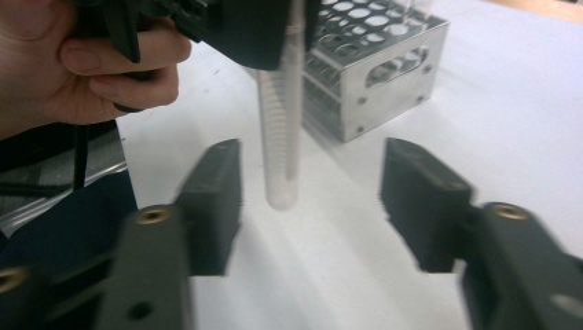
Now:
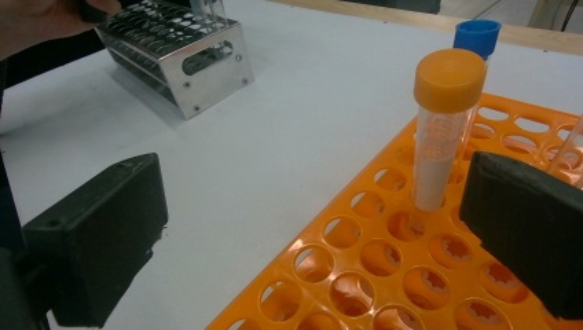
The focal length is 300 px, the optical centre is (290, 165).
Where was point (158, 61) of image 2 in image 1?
[343, 69]
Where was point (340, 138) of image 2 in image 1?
out of view
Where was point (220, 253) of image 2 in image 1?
out of view
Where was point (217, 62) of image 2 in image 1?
[403, 74]
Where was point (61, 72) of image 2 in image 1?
hidden
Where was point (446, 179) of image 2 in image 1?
out of view
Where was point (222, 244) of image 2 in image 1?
out of view
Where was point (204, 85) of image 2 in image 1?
[378, 102]
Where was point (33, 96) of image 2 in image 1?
hidden
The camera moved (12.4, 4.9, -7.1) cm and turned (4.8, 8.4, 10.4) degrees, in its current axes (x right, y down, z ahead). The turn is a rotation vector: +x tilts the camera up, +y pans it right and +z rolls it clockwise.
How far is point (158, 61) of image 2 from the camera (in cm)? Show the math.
Same point in image 1: (343, 69)
Lens distortion: small
Without the rotation = (343, 69) rotated by (-4.8, -8.4, -10.4) degrees = (283, 93)
Shift in x = 283 - 158 = 125 px
Pixels from centre = 283 - 290 = -7 px
Depth = (focal length * move right - pixels from centre * move ahead) / shift = (300 * 12.4 - (-7) * (-7.1)) / 125 = (3720 - 49.7) / 125 = 3670.3 / 125 = 29.4 cm
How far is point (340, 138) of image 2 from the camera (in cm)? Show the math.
Same point in image 1: out of view, so can't triangulate
Depth by eye ≈ 27.7 cm
